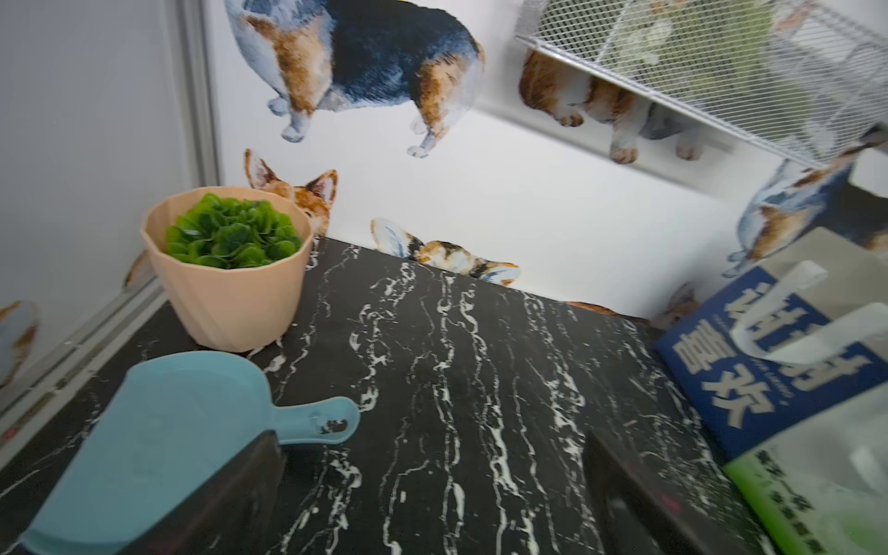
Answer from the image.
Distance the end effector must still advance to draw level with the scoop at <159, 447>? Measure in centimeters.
The scoop at <159, 447> is 9.3 cm ahead.
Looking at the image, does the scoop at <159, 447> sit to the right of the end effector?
nope
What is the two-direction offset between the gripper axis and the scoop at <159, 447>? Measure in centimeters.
It's 21.2 cm left and 13.3 cm down in the gripper's frame.
